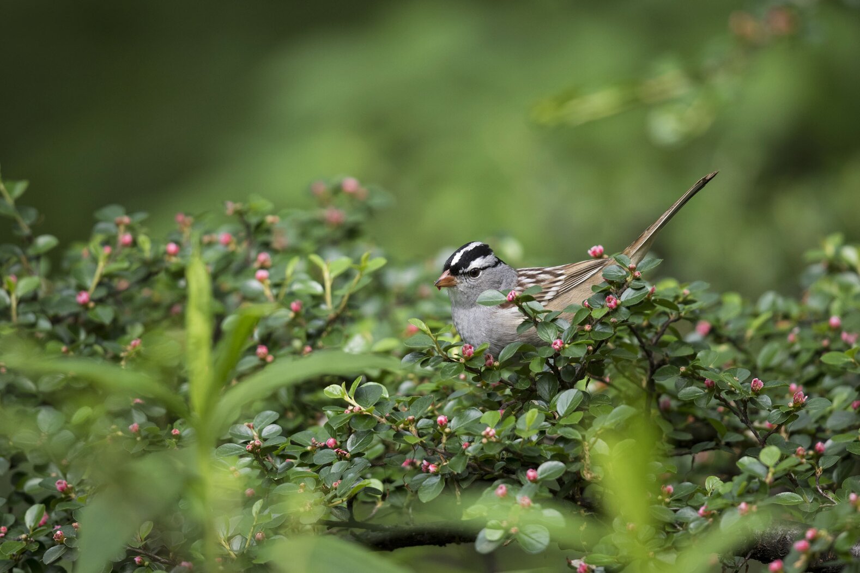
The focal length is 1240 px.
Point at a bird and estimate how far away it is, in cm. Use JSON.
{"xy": [552, 282], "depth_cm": 68.9}
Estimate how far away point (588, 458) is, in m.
0.502
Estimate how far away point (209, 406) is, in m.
0.445
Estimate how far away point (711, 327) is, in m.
0.647
